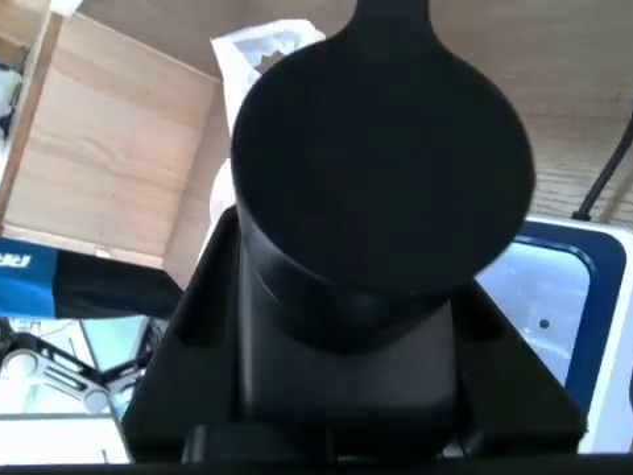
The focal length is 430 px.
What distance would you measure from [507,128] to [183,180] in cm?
71.5

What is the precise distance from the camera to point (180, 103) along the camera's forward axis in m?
0.678

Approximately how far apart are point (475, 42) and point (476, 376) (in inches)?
13.29

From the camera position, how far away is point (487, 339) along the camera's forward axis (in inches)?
3.47

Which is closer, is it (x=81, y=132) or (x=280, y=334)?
(x=280, y=334)

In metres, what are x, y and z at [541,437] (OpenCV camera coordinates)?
(0.035, 0.031, 0.071)

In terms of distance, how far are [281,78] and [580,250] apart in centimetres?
18.3

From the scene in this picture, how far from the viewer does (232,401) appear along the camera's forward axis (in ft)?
0.232

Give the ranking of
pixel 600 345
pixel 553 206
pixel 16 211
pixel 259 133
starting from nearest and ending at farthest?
pixel 259 133 → pixel 600 345 → pixel 553 206 → pixel 16 211

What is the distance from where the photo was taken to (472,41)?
0.350 metres

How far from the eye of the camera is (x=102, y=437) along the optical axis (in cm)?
255.7

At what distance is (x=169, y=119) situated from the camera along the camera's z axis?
67.7 centimetres

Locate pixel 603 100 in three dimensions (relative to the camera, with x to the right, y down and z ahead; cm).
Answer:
(16.8, -8.0, 26.6)

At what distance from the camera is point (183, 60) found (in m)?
0.657

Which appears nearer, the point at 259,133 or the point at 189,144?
the point at 259,133

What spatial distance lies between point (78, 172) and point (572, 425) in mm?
680

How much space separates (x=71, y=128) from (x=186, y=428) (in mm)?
647

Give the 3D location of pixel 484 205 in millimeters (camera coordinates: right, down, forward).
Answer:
(18, -4, 49)

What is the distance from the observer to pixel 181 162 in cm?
70.8

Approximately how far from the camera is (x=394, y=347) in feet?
0.234

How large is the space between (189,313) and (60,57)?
0.623 m

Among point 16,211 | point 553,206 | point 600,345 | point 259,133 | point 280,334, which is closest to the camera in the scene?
point 259,133

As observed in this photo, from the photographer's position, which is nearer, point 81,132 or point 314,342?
point 314,342
